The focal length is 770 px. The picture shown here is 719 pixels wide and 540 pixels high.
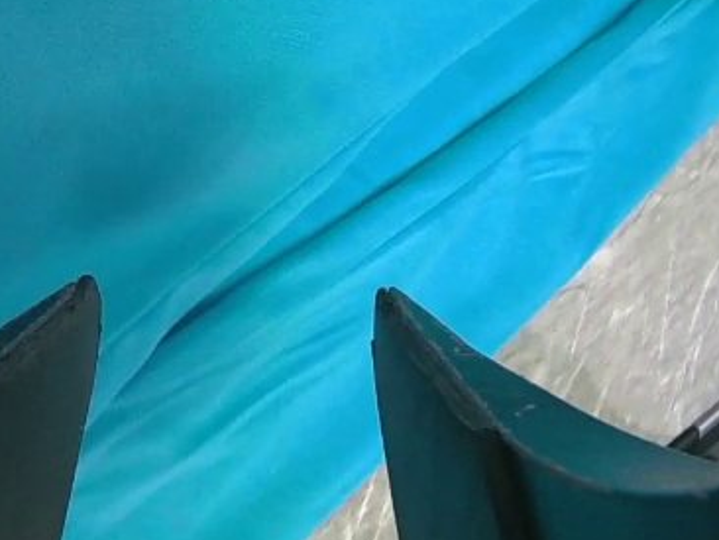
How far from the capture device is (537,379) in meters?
0.391

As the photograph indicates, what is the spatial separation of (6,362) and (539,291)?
280 mm

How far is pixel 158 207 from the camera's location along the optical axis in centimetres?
20.6

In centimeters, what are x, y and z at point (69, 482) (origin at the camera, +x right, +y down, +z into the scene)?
(-5.0, 3.7, 13.0)

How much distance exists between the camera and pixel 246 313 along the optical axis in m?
0.239

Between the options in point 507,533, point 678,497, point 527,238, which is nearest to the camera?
point 678,497

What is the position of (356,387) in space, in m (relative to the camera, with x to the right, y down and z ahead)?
(-0.002, 0.043, 0.290)

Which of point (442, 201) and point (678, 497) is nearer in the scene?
point (678, 497)

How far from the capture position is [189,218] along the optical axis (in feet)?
0.700

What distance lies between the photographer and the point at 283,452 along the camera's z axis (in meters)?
0.274

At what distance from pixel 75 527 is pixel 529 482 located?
19.0cm

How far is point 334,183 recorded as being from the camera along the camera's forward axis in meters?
0.247

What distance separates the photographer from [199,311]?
0.226 meters

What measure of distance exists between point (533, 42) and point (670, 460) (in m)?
0.248

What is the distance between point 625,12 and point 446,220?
0.430ft

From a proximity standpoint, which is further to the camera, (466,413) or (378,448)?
(378,448)

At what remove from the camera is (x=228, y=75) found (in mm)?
208

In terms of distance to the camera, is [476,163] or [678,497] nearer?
[678,497]

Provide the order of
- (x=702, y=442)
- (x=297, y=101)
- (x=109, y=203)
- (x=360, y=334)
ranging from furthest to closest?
(x=702, y=442), (x=360, y=334), (x=297, y=101), (x=109, y=203)

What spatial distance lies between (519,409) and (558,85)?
0.813ft

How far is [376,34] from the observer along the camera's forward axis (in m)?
0.240

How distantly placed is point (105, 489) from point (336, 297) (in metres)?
0.097

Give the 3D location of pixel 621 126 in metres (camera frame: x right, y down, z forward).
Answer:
(0.116, -0.065, 0.356)
